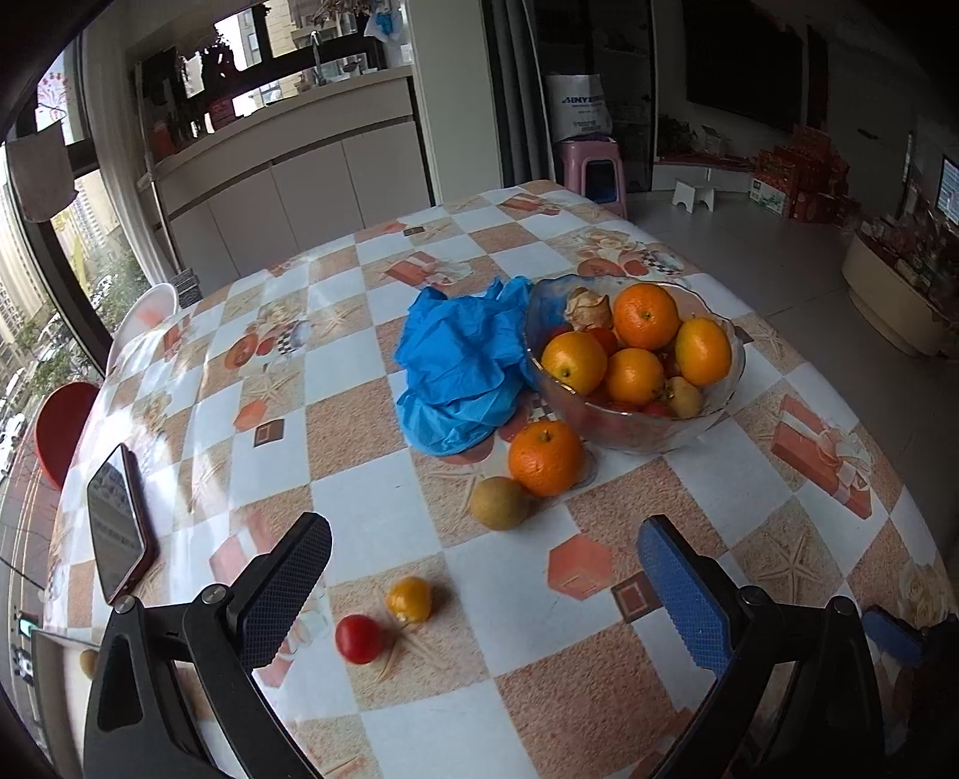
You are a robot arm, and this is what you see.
A gripper closing on the small orange fruit at (544, 461) needs an opening of about 0.03 m.
The width of the tangerine at (574, 358) is 0.03 m.
The tangerine at (574, 358) sits 0.17 m from the camera.
From where the picture was taken, the small orange fruit at (544, 461) is about 0.16 m away.
The estimated depth of the red tomato at (358, 634) from the camera is 0.13 m.
